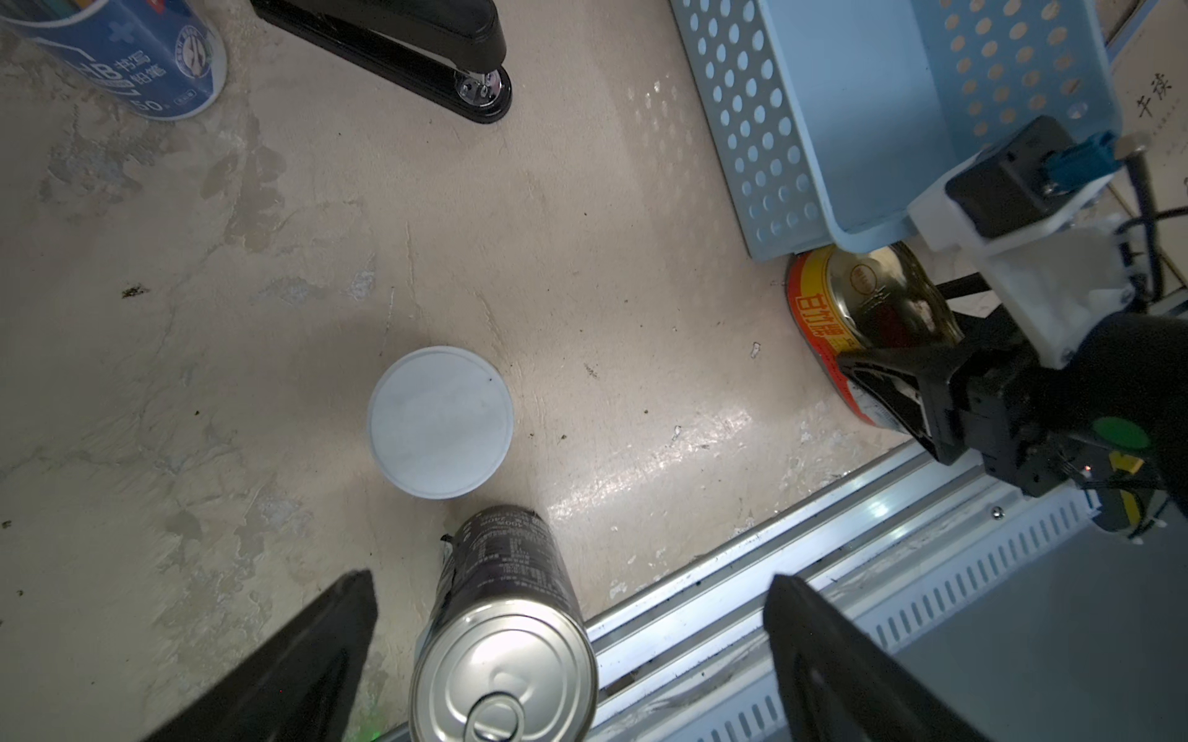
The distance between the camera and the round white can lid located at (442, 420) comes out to 7.4 inches.
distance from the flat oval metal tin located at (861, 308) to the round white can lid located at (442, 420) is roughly 10.2 inches
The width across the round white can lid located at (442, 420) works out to 2.5 inches.
